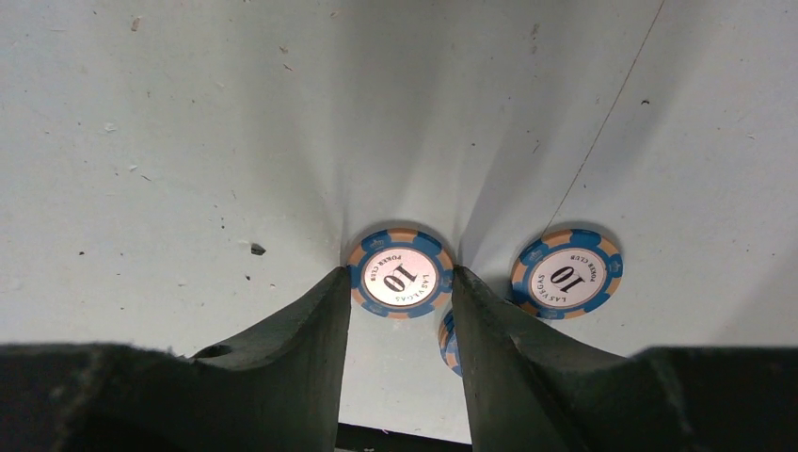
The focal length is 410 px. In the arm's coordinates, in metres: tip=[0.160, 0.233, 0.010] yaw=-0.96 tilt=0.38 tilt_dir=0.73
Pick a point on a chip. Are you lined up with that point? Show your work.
Chip: at (569, 266)
Where the gripper would land: (400, 274)
Gap right in the picture ≈ 0.061 m
Gap up in the picture ≈ 0.005 m
Picture right, in the arm's axes = (cos(yaw), sin(yaw)) = (cos(-0.96), sin(-0.96)) = (0.574, -0.819)
Picture up, in the arm's axes = (-sin(yaw), cos(yaw)) = (0.819, 0.574)
Move = gap right · picture right + gap up · picture up = 0.061 · (0.574, -0.819) + 0.005 · (0.819, 0.574) = (0.039, -0.047) m
Goal = tip + move = (0.160, 0.233) + (0.039, -0.047) = (0.199, 0.186) m
Distance to move = √(0.039² + (-0.047)²) = 0.061 m
Lined up (within 0.02 m)? 0.061 ≥ 0.02, so no
